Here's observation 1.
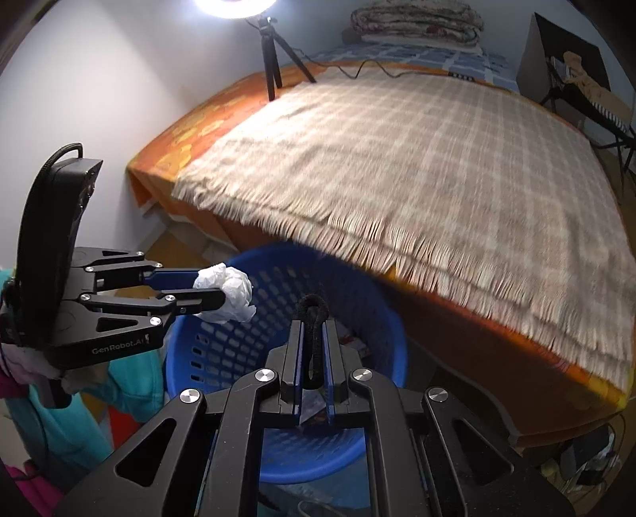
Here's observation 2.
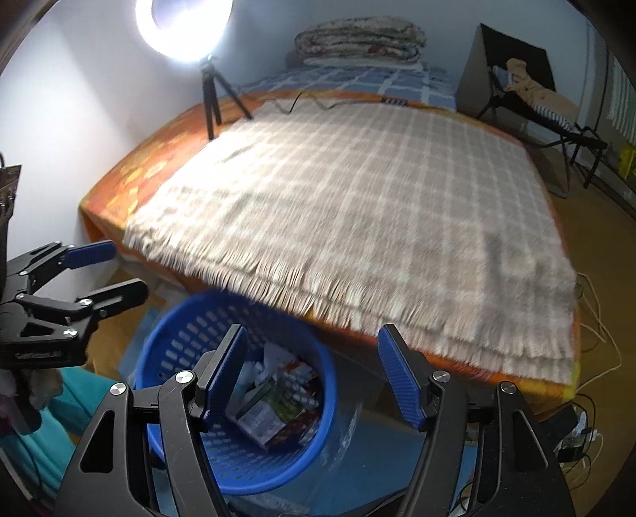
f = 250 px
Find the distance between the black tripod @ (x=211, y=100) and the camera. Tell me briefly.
Estimated at 418mm.
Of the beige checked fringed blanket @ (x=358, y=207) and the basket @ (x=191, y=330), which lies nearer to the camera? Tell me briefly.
Closer: the beige checked fringed blanket
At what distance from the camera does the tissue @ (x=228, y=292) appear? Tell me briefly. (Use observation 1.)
Estimated at 178mm.
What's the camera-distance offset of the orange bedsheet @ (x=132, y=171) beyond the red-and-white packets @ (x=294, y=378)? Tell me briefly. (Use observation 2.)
Depth difference is 100mm.
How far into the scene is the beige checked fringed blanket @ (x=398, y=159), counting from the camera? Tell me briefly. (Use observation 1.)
That's 229mm.
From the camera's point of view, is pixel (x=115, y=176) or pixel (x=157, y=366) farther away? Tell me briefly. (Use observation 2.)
It would be pixel (x=115, y=176).
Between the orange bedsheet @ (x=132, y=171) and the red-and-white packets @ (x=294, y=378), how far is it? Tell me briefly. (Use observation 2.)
That's roughly 651mm.
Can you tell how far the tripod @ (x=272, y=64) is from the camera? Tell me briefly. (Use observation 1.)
It's 419mm away.
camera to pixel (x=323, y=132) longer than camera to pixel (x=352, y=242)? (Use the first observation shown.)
Yes.
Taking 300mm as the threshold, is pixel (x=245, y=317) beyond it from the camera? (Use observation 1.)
No.
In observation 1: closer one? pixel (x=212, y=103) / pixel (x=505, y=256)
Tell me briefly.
Pixel (x=505, y=256), by the look of it.
